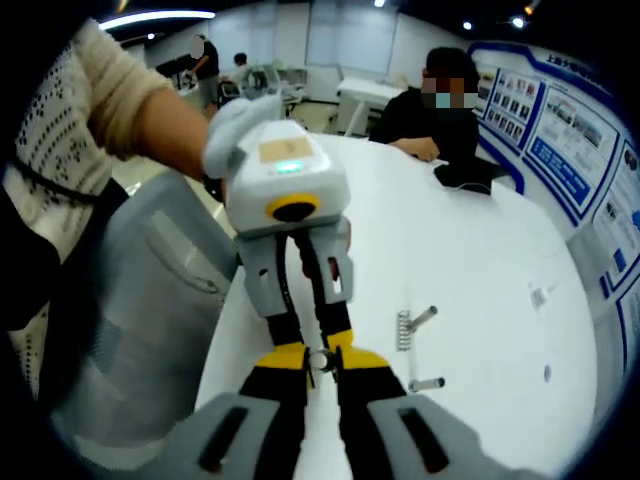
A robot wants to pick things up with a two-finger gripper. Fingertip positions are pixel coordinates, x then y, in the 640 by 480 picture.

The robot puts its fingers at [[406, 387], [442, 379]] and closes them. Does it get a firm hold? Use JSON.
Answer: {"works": true}

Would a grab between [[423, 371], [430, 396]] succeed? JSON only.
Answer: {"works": true}

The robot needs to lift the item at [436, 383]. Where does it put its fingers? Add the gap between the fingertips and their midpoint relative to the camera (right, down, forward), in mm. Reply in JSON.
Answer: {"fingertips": [[423, 365], [427, 403]], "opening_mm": 46, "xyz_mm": [111, 149, 172]}

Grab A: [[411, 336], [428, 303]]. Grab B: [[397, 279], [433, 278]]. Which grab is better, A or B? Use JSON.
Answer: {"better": "A", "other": "misses"}

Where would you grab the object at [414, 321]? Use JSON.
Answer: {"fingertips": [[399, 319], [438, 315]]}

